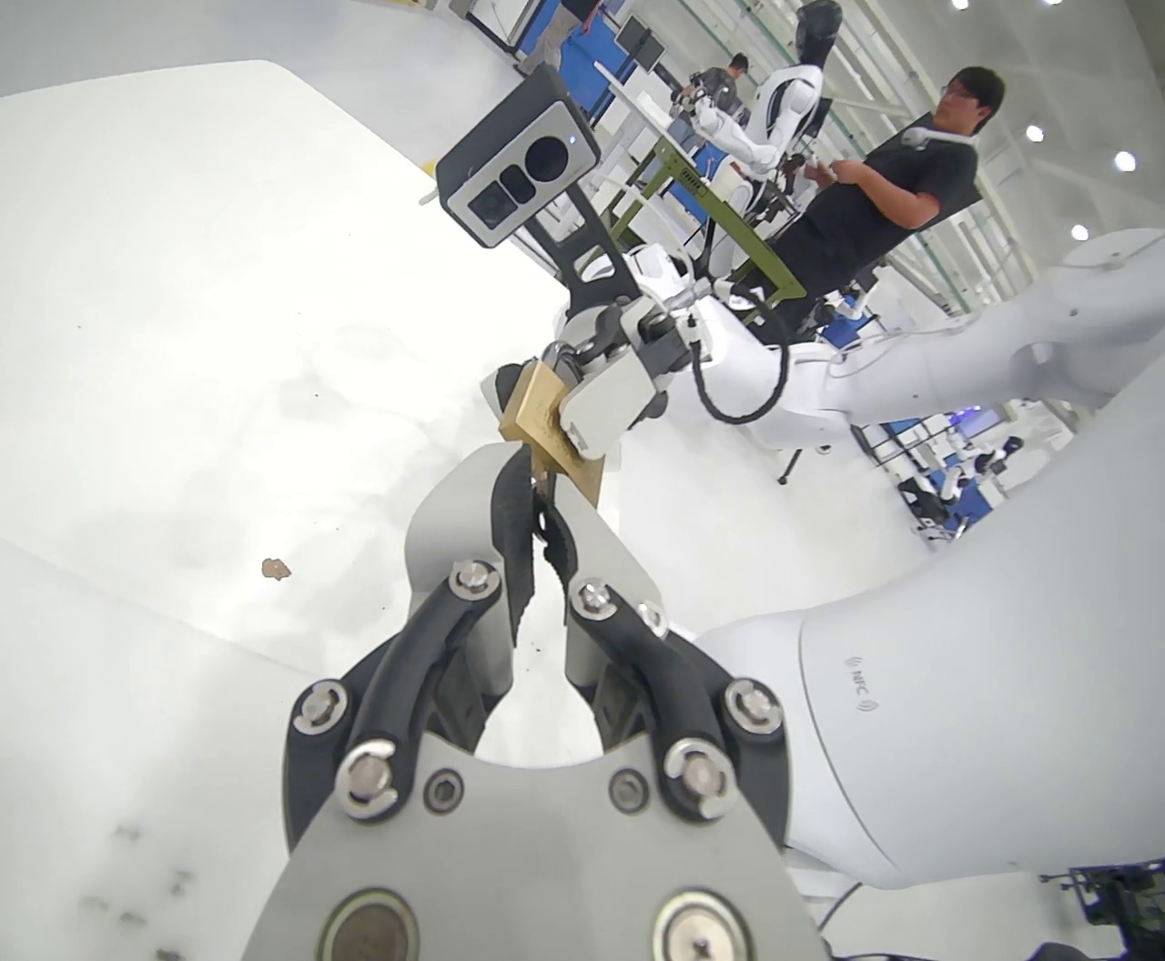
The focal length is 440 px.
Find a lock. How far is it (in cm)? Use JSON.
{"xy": [542, 419], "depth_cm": 13.3}
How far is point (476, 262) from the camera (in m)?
0.527
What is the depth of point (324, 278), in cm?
35.7
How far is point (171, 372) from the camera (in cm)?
24.2
